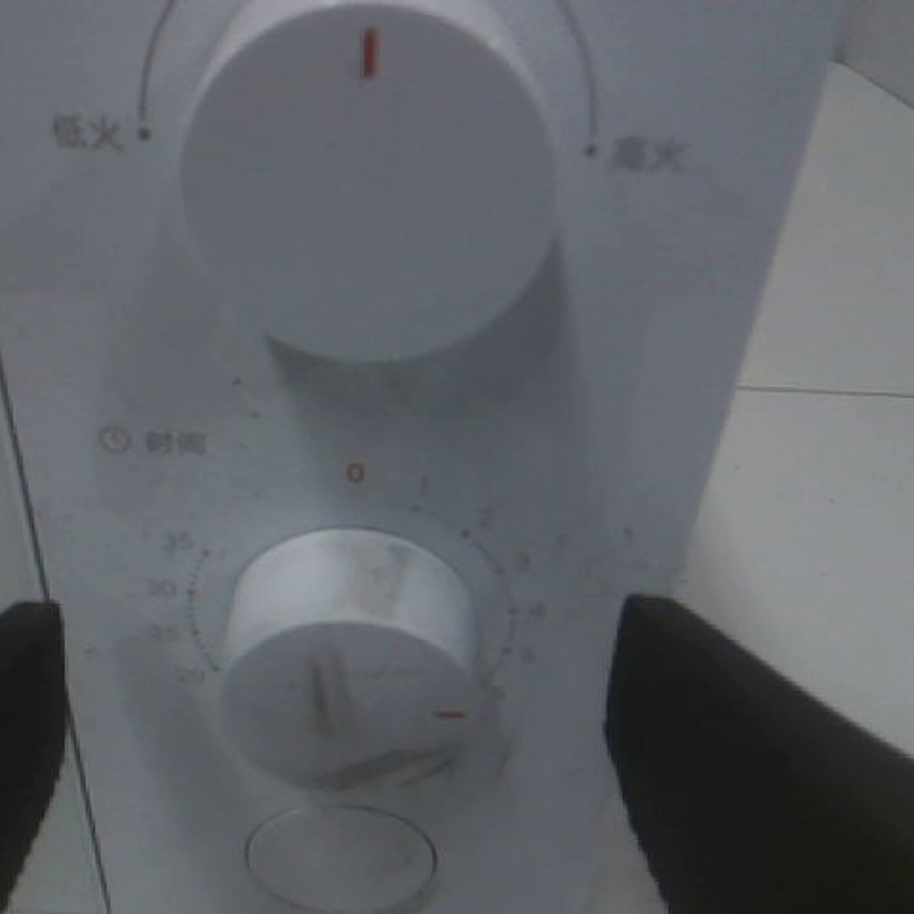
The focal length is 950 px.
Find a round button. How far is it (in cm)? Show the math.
Position in the image: (339, 855)
Opposite edges: (248, 858), (435, 858)
Apparent size = 435 - 248 = 187 px
Physical size ~ 3.5 cm
Distance from the camera = focal length * physical size / apparent size = 950 * 3.5 / 187 = 17.8 cm
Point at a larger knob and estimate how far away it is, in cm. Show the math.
Position in the image: (372, 181)
Opposite edges: (181, 181), (555, 181)
Apparent size = 555 - 181 = 374 px
Physical size ~ 3.5 cm
Distance from the camera = focal length * physical size / apparent size = 950 * 3.5 / 374 = 8.9 cm
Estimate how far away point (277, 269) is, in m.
0.095
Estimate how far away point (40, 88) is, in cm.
10.4
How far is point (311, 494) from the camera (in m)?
0.131
